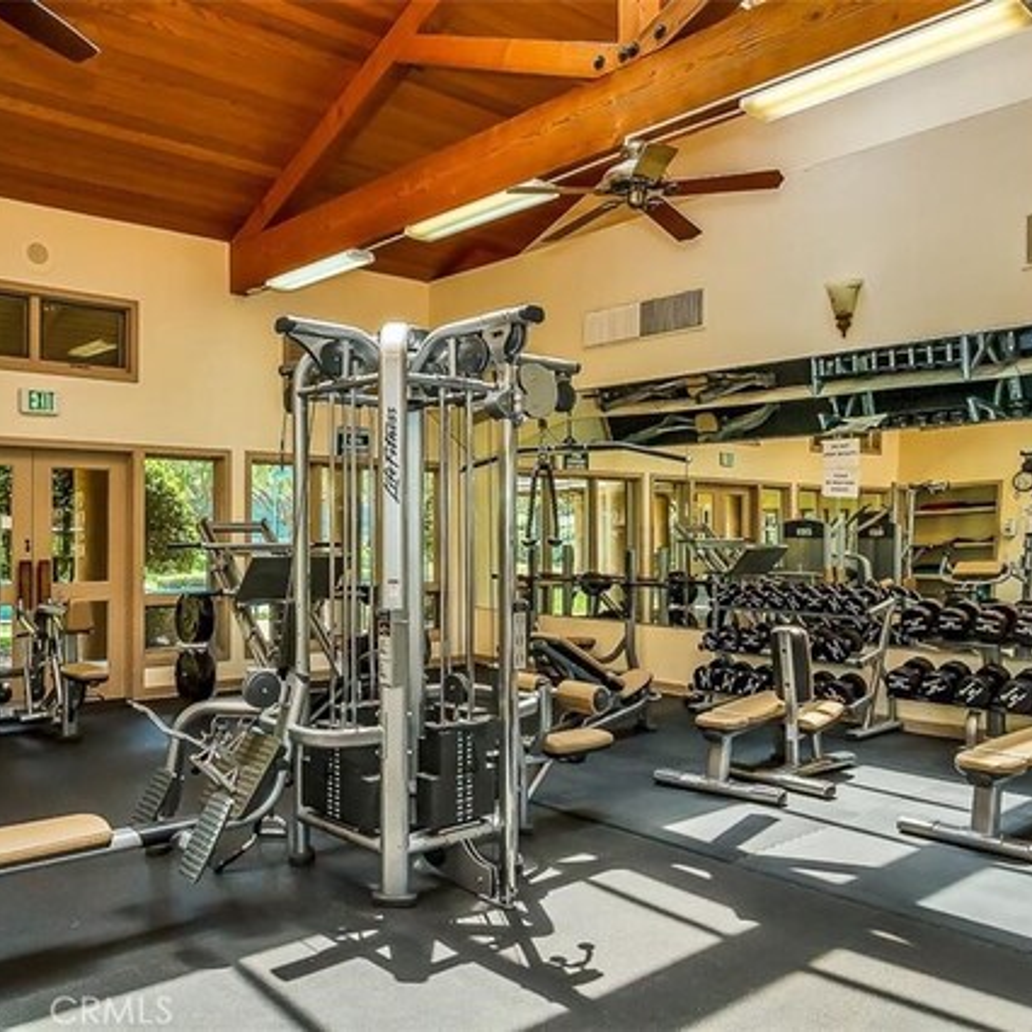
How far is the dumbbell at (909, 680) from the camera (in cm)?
613.7
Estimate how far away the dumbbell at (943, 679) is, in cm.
595.7
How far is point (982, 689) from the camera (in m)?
5.64
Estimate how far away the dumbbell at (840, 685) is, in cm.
653.9
